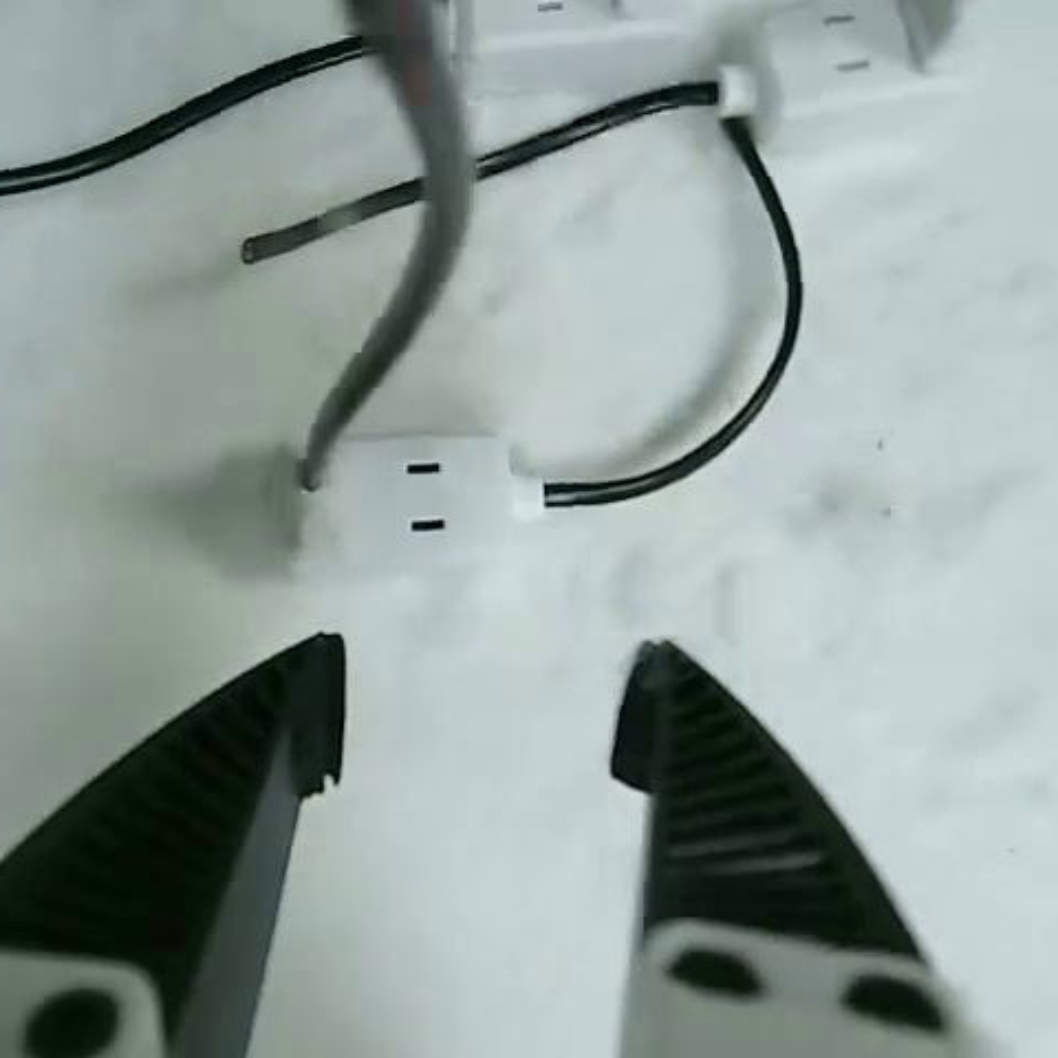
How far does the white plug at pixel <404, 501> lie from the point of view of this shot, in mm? 221 mm.
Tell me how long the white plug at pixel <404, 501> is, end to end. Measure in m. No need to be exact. 0.05 m.
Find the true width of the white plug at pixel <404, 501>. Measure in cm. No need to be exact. 3 cm.
